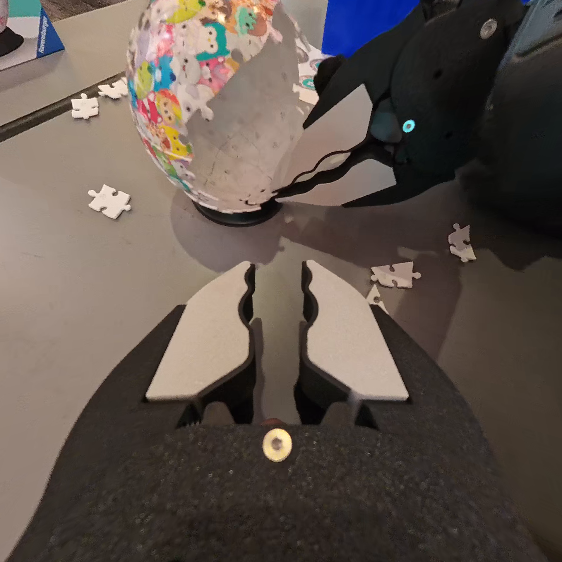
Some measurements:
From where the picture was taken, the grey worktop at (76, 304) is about 17cm away.
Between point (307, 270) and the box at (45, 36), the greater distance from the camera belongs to the box at (45, 36).
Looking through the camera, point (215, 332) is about 8cm away.
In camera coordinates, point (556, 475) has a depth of 16cm.
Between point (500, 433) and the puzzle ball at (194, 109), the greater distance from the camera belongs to point (500, 433).
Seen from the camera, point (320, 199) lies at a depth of 18cm.
